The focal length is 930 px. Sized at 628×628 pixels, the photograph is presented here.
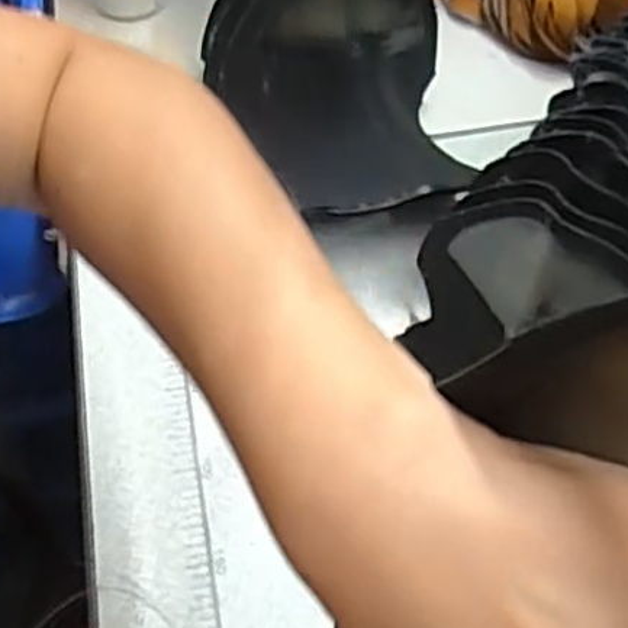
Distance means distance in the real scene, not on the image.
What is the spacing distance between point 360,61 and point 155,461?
0.899 ft

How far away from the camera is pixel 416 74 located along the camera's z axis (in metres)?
0.646

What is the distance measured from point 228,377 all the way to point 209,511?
0.793 ft

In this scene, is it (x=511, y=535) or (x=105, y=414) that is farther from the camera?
(x=105, y=414)

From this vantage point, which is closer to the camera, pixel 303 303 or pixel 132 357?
pixel 303 303

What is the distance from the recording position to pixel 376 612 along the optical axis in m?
0.209

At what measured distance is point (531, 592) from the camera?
196mm

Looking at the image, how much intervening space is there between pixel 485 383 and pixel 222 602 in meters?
0.267

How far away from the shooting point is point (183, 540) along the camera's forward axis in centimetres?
46.3

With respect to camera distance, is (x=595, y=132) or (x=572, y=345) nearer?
(x=572, y=345)

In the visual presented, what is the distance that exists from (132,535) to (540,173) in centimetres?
25.9

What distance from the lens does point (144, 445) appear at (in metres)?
0.492

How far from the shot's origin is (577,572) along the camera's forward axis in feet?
0.651

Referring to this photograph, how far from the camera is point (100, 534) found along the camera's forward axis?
1.520 ft

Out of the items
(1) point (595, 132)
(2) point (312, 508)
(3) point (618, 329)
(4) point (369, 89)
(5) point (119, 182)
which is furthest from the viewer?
(4) point (369, 89)

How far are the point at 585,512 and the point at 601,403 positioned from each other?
0.024 metres

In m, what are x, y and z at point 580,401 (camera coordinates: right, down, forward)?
(0.059, 0.019, 0.213)

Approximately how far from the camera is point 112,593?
0.444 m

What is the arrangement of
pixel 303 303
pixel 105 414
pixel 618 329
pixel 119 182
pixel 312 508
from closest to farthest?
pixel 618 329, pixel 312 508, pixel 303 303, pixel 119 182, pixel 105 414

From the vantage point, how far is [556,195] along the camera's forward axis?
1.335 feet

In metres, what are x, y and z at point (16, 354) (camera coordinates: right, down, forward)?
(-0.247, 0.033, 0.777)

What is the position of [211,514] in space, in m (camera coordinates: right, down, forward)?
(-0.051, 0.097, 0.471)

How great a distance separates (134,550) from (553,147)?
276mm
